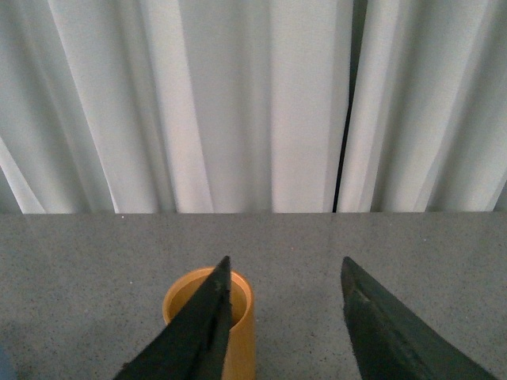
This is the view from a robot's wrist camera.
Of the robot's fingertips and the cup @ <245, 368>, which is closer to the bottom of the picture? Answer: The cup @ <245, 368>
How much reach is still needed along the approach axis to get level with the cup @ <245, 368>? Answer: Roughly 99 millimetres
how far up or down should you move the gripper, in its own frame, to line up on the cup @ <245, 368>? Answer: Down 224 millimetres
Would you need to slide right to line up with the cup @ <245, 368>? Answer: No
